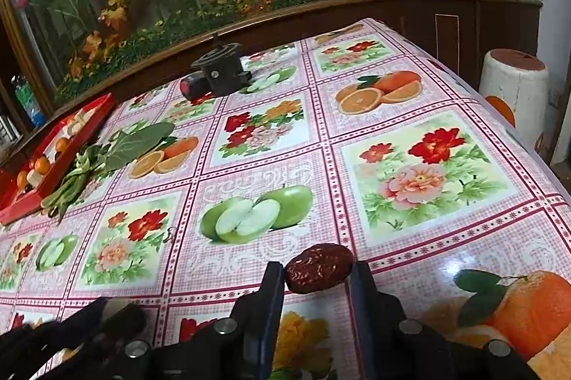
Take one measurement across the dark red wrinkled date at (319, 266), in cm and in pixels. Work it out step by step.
Real size ≈ 1.9 cm
Edge pixels: (315, 244), (325, 290)
Size in pixels = √((325 - 315)² + (290 - 244)²) = 47 px
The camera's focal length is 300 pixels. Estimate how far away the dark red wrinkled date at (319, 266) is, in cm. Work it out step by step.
Distance = focal length × real size / size in pixels = 300 × 1.9 / 47 = 12.1 cm
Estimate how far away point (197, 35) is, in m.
0.949
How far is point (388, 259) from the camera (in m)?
0.143
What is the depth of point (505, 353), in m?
0.061
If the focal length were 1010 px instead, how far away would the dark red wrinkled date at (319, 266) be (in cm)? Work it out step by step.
Distance = focal length × real size / size in pixels = 1010 × 1.9 / 47 = 40.8 cm
